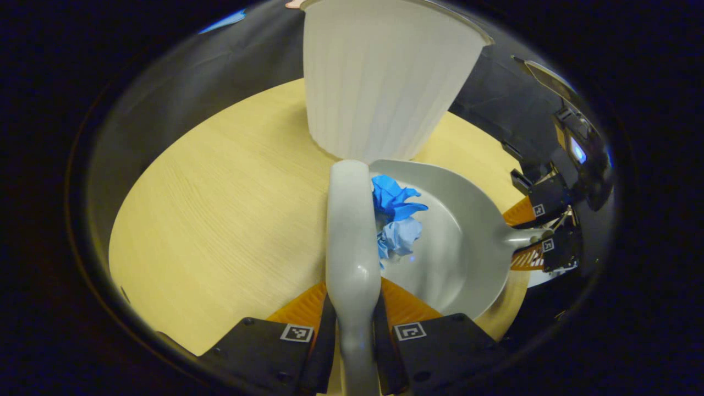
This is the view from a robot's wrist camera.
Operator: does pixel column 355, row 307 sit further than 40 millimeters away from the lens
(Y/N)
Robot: Y
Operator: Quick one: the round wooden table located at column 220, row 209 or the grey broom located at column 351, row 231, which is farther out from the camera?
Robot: That would be the round wooden table.
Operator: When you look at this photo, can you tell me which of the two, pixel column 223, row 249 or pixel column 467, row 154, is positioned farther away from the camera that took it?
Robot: Probably pixel column 467, row 154.
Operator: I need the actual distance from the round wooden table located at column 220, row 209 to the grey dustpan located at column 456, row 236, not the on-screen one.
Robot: roughly 313 millimeters
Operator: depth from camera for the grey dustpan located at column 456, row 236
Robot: Roughly 197 millimeters from the viewpoint.
